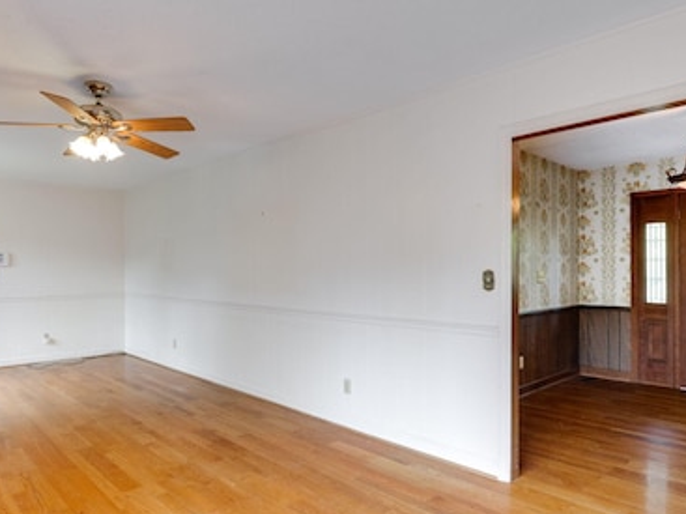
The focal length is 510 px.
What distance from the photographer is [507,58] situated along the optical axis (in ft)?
9.99

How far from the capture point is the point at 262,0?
7.37ft

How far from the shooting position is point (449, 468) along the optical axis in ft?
11.0

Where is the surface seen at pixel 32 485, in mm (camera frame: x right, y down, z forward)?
(-1830, 1343, 2746)

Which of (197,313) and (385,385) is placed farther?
(197,313)

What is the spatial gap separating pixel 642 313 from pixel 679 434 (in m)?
2.03

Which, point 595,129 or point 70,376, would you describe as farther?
point 70,376

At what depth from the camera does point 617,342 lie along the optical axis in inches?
241

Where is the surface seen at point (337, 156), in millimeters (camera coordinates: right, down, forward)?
(-76, -824, 4202)

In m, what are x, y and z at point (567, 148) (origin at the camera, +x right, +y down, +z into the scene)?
(2.08, -1.03, 5.18)

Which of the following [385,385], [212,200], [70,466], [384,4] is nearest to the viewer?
[384,4]

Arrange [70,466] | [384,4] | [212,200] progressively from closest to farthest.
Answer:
[384,4] → [70,466] → [212,200]

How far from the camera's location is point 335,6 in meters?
2.34

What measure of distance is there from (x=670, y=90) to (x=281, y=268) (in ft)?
10.1

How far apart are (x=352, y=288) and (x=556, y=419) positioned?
6.75ft

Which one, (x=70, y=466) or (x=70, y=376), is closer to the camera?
(x=70, y=466)

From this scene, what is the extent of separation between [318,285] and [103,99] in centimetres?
220

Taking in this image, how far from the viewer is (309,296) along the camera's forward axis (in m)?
4.43

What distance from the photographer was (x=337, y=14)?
2409mm

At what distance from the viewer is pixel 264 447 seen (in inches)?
140

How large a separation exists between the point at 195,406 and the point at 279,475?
1.71 m

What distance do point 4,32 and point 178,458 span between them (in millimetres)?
2696

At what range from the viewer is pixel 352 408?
4.07 metres
